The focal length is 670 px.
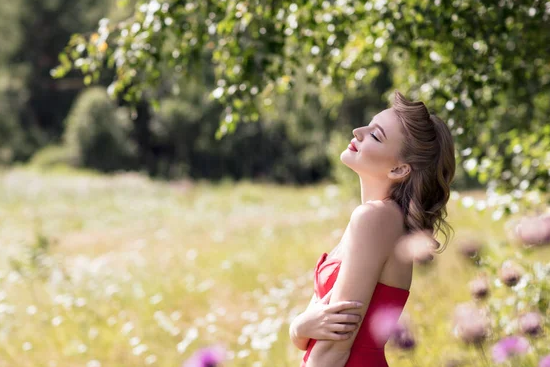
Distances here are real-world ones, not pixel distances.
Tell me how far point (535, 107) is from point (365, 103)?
76.9 ft

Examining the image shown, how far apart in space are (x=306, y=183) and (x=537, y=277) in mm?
37842

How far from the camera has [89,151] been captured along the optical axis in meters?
37.0

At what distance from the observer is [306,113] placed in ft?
86.1

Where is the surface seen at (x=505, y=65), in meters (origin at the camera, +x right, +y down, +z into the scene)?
(1.32, -0.67, 3.85)

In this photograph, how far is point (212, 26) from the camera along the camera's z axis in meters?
3.88

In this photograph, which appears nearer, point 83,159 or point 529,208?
point 529,208

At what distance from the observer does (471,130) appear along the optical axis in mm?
4015

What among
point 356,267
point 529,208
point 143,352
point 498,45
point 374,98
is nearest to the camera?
point 356,267

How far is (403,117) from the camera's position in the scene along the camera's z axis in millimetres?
2116

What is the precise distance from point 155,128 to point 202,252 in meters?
31.8

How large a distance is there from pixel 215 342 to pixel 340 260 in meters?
3.45

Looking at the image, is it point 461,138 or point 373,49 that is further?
point 373,49

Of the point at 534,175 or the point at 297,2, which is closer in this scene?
the point at 297,2

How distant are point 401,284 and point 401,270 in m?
0.05

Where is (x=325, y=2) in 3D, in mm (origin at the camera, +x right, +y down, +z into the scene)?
(344, -1234, 4578)

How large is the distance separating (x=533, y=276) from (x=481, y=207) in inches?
31.9

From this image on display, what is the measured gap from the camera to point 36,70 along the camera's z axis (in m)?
47.6

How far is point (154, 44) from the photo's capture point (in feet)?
12.9

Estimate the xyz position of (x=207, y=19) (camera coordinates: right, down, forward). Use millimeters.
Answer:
(-404, -982, 4015)

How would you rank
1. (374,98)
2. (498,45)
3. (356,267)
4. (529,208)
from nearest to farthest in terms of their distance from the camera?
(356,267) → (498,45) → (529,208) → (374,98)

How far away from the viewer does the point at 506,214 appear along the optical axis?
4.25 m

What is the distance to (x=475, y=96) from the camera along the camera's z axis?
3.93 m
